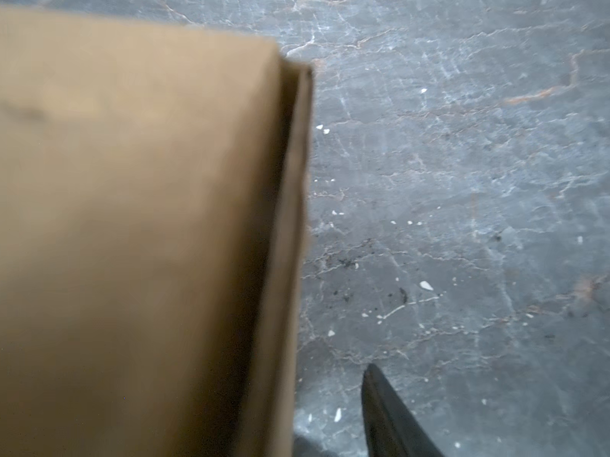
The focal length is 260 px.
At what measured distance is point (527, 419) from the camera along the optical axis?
0.163m

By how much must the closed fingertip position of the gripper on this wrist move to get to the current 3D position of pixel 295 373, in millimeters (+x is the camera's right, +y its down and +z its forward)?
(-6, 39, 74)

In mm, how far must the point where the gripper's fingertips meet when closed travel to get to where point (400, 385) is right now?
107

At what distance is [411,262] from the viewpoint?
7.63 inches

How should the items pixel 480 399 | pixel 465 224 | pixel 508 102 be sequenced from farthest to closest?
pixel 508 102 > pixel 465 224 > pixel 480 399

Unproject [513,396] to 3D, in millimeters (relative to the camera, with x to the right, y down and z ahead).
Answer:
(138, 104, 166)

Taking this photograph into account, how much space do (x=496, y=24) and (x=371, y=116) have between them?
0.193m

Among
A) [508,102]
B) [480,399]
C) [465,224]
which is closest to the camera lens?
[480,399]

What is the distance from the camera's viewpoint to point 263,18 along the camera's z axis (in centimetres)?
27.4

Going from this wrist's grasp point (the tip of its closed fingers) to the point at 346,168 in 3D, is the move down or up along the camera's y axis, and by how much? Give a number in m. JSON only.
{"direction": "up", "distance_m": 0.099}

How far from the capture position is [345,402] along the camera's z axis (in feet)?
0.536

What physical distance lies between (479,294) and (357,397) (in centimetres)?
11.3

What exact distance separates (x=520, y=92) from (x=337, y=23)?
0.645 feet

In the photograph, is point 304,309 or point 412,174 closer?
point 304,309

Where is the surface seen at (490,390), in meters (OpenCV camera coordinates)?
(0.123, 0.101, 0.167)

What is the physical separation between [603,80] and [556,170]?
128 millimetres

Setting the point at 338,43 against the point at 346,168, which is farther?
the point at 338,43

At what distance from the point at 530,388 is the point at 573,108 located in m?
0.248

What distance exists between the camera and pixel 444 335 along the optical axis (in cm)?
17.8

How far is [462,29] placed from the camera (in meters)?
0.277

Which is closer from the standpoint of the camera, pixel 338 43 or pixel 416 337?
pixel 416 337

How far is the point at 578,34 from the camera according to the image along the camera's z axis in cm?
27.9

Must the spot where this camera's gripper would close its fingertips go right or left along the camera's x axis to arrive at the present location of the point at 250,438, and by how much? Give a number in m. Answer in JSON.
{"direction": "left", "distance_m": 0.026}

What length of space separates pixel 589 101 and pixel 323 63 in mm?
263

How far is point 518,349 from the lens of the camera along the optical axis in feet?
0.577

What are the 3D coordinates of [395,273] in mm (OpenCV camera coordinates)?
(68, 32, 191)

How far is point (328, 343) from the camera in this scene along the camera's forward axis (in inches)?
6.87
